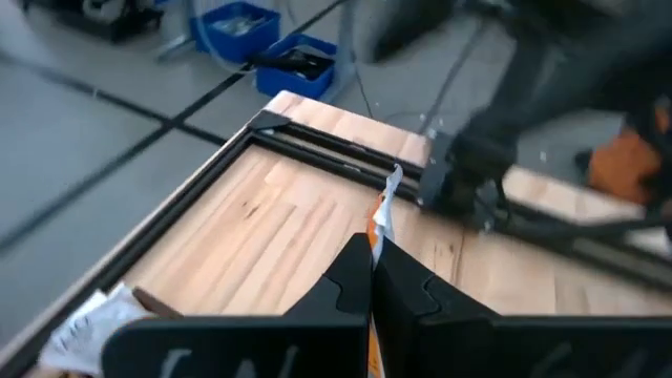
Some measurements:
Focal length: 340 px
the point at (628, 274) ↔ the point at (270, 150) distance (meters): 0.59
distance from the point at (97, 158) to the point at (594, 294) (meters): 1.96
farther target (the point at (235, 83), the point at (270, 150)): point at (235, 83)
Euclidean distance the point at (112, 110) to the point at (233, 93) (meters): 0.68
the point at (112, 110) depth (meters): 1.91
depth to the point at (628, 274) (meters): 0.50
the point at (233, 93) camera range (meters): 2.16
